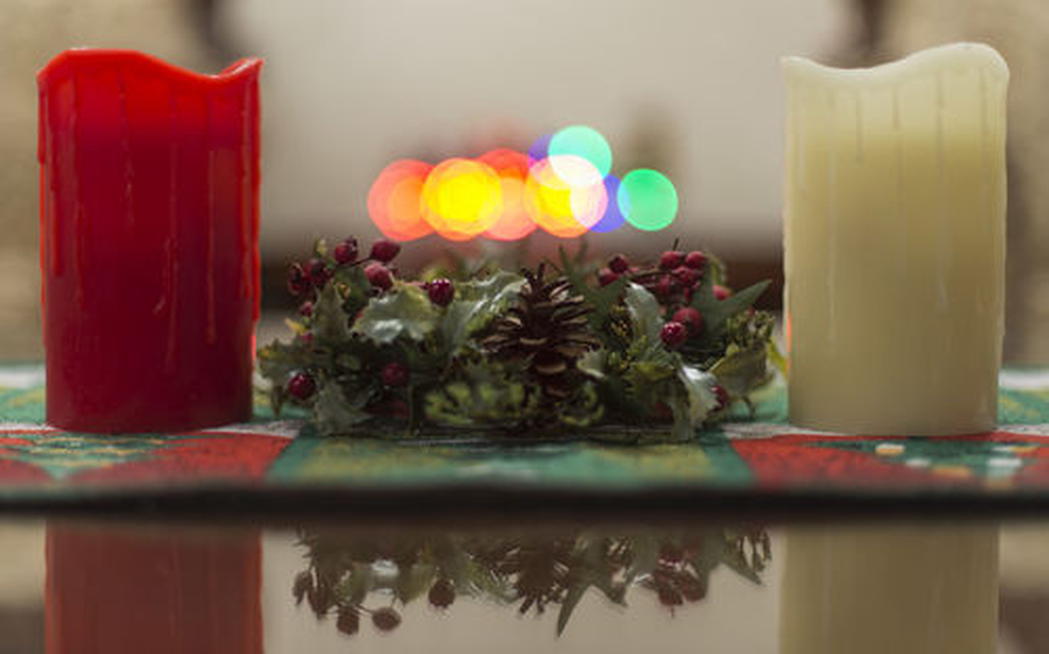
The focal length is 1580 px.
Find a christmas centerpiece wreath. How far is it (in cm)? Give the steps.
Pixel: (519, 349)
Edge pixels: (263, 349), (771, 349)
Size in pixels = 771 - 263 = 508 px
Real size ≈ 17.3 cm
Depth = focal length × real size / size in pixels = 1580 × 17.3 / 508 = 53.8 cm
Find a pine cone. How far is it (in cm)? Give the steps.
Pixel: (544, 332)
Edge pixels: (540, 265), (552, 399)
Size in pixels = √((552 - 540)² + (399 - 265)²) = 135 px
Real size ≈ 4.6 cm
Depth = focal length × real size / size in pixels = 1580 × 4.6 / 135 = 53.8 cm
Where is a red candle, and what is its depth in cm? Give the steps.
Pixel: (147, 240)
Edge pixels: (143, 55), (152, 428)
Size in pixels = √((152 - 143)² + (428 - 55)²) = 373 px
Real size ≈ 13.2 cm
Depth = focal length × real size / size in pixels = 1580 × 13.2 / 373 = 55.9 cm
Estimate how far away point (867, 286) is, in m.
0.555
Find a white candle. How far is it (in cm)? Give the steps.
Pixel: (896, 242)
Edge pixels: (888, 430), (901, 61)
Size in pixels = √((901 - 888)² + (430 - 61)²) = 369 px
Real size ≈ 12.9 cm
Depth = focal length × real size / size in pixels = 1580 × 12.9 / 369 = 55.2 cm
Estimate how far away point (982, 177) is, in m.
0.556
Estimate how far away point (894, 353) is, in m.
0.552
